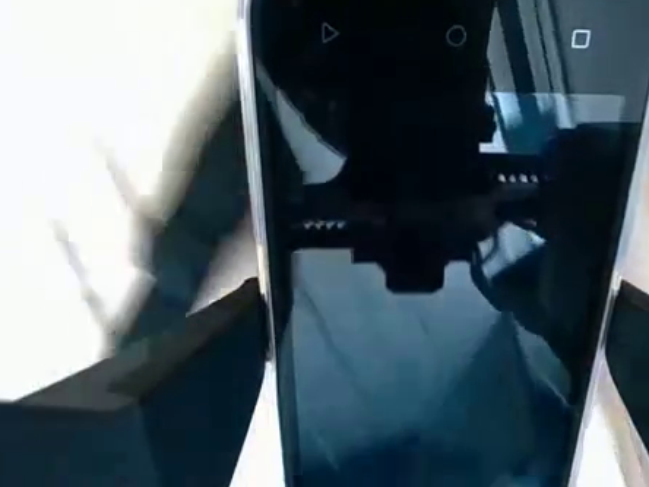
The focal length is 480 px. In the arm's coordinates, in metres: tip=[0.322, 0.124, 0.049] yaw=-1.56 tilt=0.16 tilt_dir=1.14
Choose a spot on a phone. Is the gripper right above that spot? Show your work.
Phone: at (440, 209)
Going straight down, the gripper lands at: (439, 306)
Error right in the picture: about 0.000 m
Error up in the picture: about 0.027 m
Picture right, in the arm's axes = (cos(yaw), sin(yaw)) = (cos(-1.56), sin(-1.56)) = (0.011, -1.000)
Picture up, in the arm's axes = (-sin(yaw), cos(yaw)) = (1.000, 0.011)
Move = error right * picture right + error up * picture up = 0.000 * (0.011, -1.000) + 0.027 * (1.000, 0.011) = (0.027, 0.000) m
New position = tip + move = (0.322, 0.124) + (0.027, 0.000) = (0.349, 0.124) m
Distance to move = sqrt(0.027^2 + 0.000^2) = 0.027 m
Lined up (within 0.02 m)? 0.027 >= 0.02, so no
